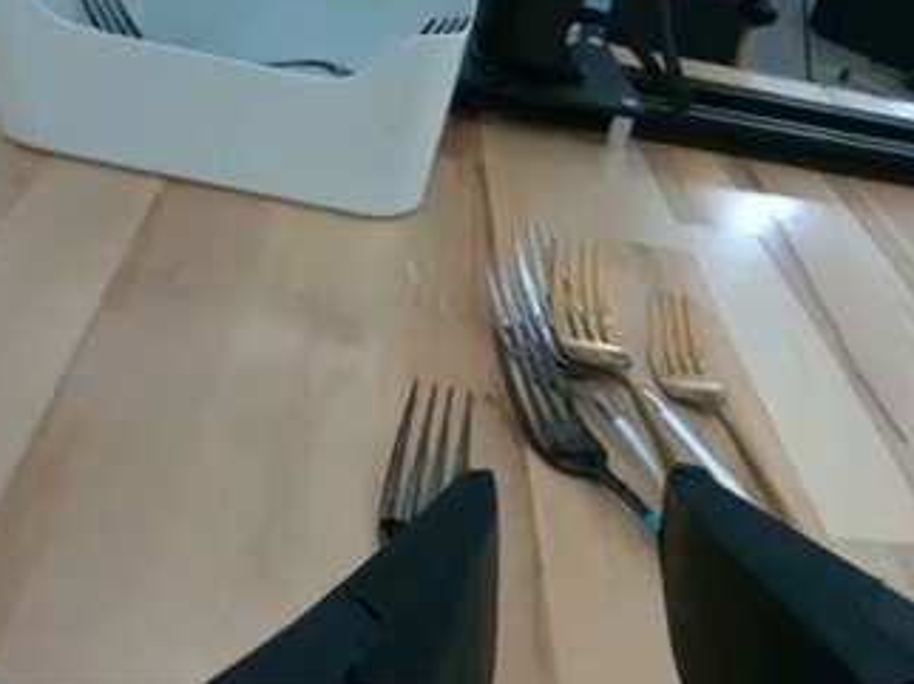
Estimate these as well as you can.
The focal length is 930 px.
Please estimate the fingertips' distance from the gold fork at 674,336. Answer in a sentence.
The gold fork at 674,336 lies roughly 258 mm from the fingertips.
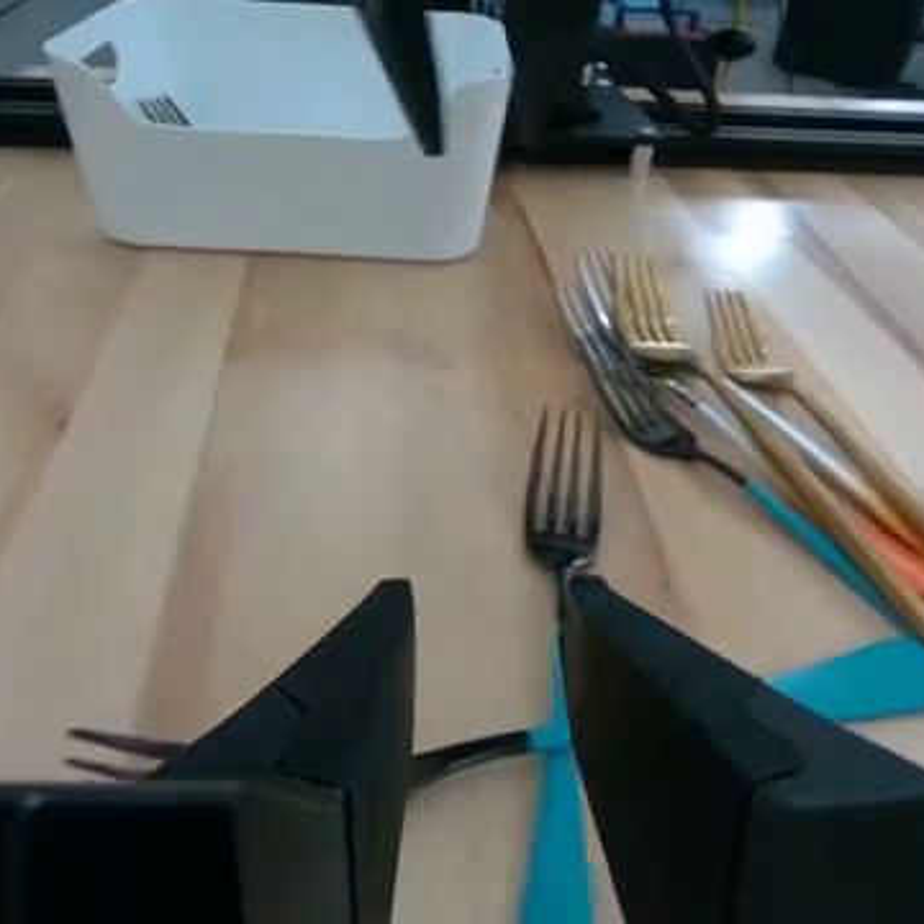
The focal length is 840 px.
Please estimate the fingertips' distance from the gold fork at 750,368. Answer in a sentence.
The gold fork at 750,368 lies roughly 248 mm from the fingertips.
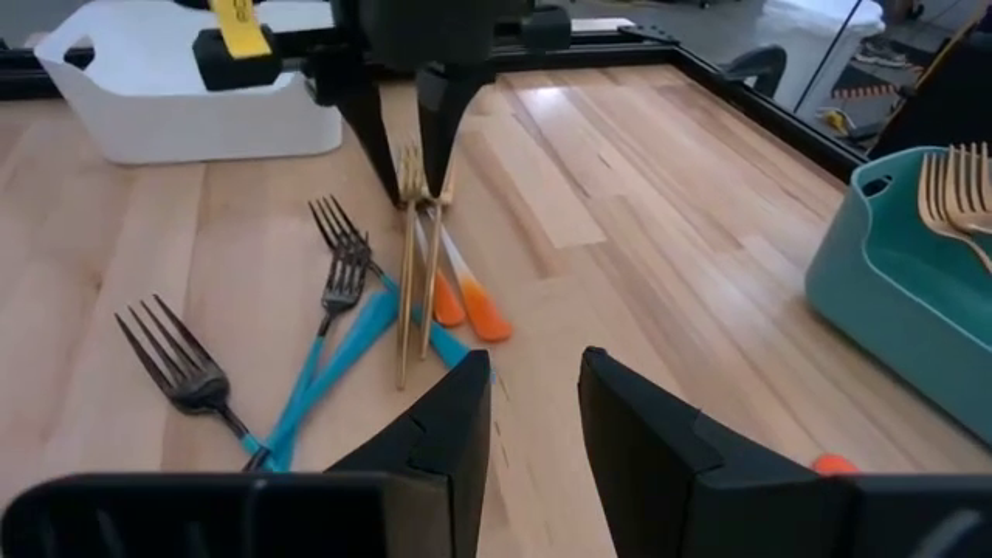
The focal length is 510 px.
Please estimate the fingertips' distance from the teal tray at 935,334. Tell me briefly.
The teal tray lies roughly 250 mm from the fingertips.
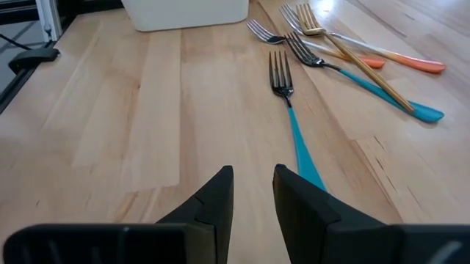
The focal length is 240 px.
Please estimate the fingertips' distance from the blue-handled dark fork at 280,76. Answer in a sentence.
The blue-handled dark fork at 280,76 lies roughly 174 mm from the fingertips.
